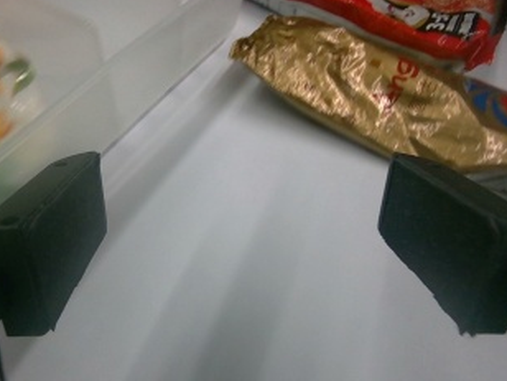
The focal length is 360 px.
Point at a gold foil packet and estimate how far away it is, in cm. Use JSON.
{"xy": [409, 108], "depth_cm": 18.7}
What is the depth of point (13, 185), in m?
0.119
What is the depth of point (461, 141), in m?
0.180
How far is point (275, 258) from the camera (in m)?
0.155
